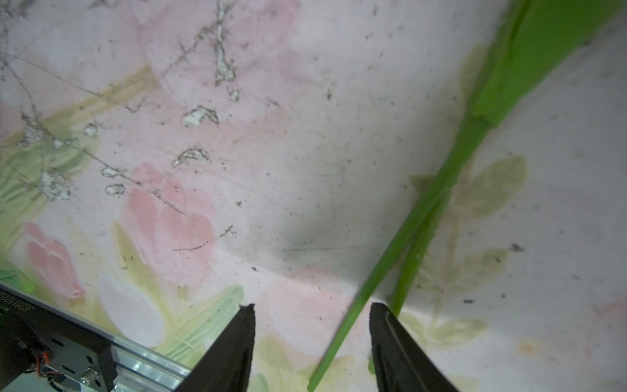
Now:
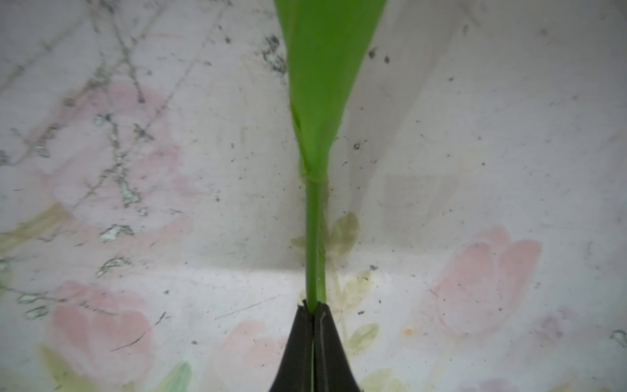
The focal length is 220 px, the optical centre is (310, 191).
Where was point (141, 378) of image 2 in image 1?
[195, 285]
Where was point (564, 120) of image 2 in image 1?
out of view
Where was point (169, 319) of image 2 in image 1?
[235, 235]
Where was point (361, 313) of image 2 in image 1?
[468, 301]
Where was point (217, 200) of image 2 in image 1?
[329, 96]
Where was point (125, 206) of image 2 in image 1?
[217, 83]
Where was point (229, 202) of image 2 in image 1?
[344, 102]
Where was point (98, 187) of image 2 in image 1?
[192, 52]
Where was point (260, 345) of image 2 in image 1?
[324, 296]
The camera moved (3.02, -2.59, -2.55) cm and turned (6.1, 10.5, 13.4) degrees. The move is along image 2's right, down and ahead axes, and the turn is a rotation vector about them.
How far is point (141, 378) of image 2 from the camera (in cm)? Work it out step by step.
In image 1: (195, 285)
Lens distortion: small, but non-square pixels can throw off triangulation
Depth by eye ≈ 14.0 cm
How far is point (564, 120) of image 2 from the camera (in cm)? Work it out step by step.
In image 1: out of view, so can't triangulate
Depth by eye ≈ 9.7 cm
